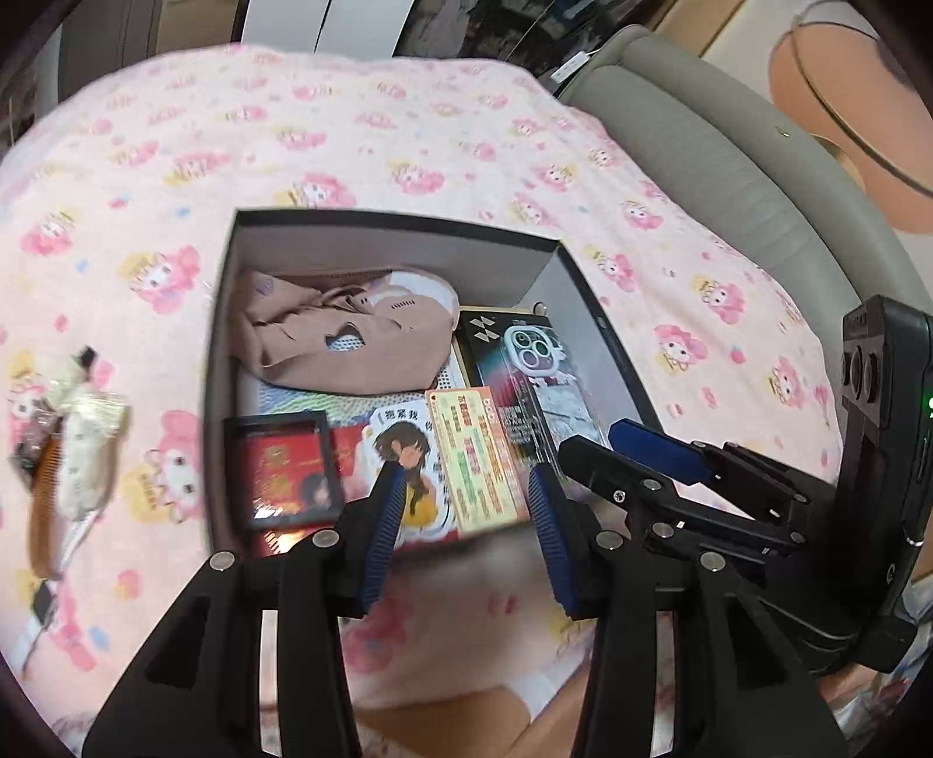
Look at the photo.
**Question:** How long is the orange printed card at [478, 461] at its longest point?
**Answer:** ~10.4cm

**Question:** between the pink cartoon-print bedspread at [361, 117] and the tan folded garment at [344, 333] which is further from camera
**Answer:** The pink cartoon-print bedspread

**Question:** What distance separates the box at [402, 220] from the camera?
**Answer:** ~25.6cm

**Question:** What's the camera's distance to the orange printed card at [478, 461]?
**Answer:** ~25.0cm

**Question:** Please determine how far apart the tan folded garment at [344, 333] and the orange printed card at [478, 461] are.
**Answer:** ~13.5cm

